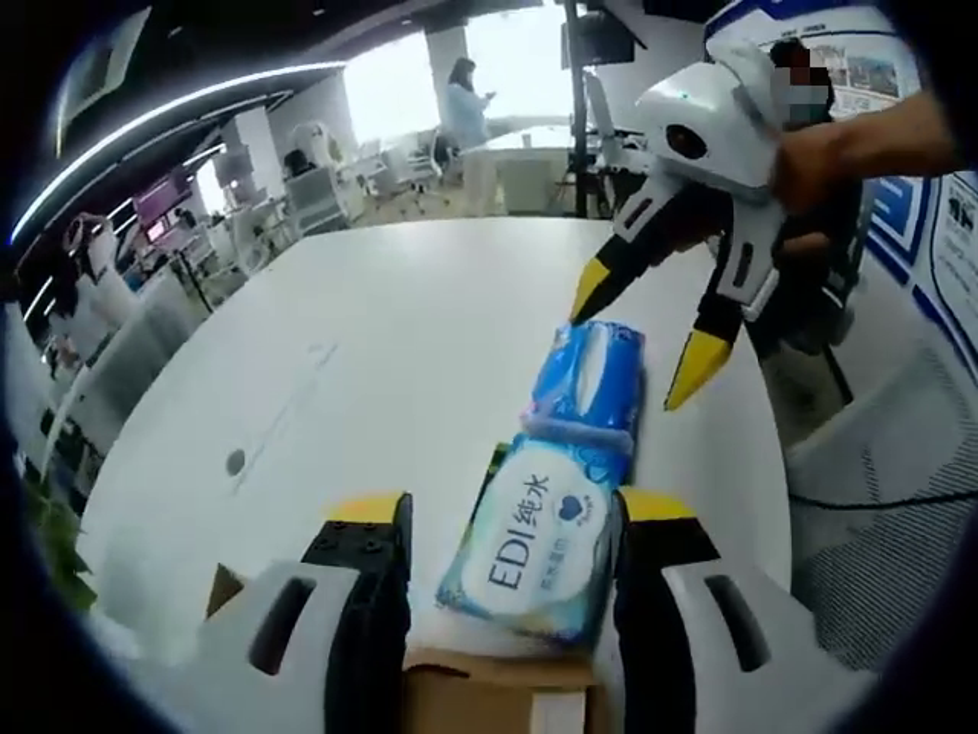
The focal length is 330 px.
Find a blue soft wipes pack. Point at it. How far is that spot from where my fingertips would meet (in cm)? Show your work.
Where the fingertips would meet: pixel (496, 481), depth ≈ 12.4 cm
Blue soft wipes pack: pixel (586, 404), depth ≈ 23.9 cm
Ahead = object depth − fingertip depth = 23.9 − 12.4 = 11.5 cm
Right of the fingertips ≈ 6.6 cm
Down from the fingertips ≈ -1.4 cm
Distance = √(ahead² + right² + down²) = √(11.5² + 6.6² + (-1.4)²) = 13.3 cm
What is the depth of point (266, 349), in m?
0.45
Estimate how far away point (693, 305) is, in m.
0.40
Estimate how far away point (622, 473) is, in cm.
20.5
